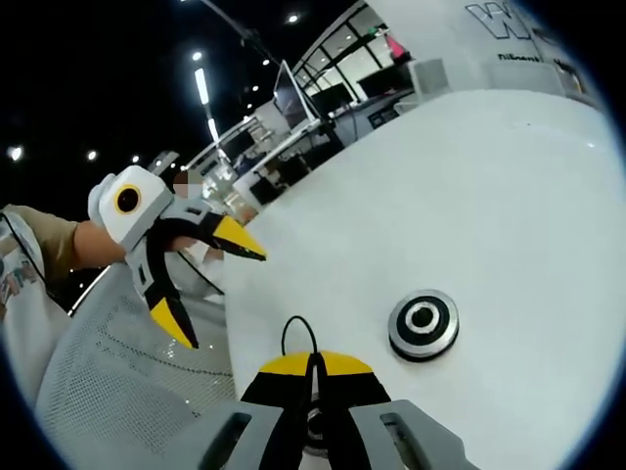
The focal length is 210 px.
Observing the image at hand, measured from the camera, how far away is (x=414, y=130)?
392 millimetres

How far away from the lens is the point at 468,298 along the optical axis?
0.10 meters

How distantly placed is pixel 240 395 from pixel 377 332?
0.433ft

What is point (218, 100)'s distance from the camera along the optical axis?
264.0 cm

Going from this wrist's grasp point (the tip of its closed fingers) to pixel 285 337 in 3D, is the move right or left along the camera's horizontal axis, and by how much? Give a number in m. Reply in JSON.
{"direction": "left", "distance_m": 0.031}

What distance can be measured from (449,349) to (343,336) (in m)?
0.08

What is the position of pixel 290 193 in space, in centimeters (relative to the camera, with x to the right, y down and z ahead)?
(-6.0, -13.5, 49.2)

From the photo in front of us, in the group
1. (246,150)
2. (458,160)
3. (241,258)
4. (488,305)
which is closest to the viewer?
(488,305)

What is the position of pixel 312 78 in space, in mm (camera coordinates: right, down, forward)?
(-56, -3121, 2867)

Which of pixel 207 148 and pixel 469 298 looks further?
pixel 207 148

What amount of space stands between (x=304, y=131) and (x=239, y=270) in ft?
1.43

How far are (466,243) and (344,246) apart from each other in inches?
4.89

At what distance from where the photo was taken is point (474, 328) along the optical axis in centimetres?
8.9

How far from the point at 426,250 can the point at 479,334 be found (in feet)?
0.28

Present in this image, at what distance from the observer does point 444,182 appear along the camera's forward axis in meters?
0.20

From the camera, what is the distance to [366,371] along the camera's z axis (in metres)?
0.08

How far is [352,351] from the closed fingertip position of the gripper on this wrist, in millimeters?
23

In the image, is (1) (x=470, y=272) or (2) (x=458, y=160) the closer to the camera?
(1) (x=470, y=272)

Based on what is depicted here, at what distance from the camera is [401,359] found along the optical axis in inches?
4.14

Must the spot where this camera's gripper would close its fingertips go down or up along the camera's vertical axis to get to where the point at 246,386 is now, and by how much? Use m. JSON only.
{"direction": "down", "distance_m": 0.060}

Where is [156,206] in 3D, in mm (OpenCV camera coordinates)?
(-159, -42, 158)

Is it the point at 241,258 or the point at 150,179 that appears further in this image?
the point at 241,258

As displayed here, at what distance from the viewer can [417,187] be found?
0.739 ft

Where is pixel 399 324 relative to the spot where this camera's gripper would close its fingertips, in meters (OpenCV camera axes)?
(0.044, -0.018, -0.020)

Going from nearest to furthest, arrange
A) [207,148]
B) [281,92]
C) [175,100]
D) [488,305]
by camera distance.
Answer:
[488,305] → [281,92] → [175,100] → [207,148]

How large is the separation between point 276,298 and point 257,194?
3.25 meters

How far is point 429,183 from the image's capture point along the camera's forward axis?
0.22m
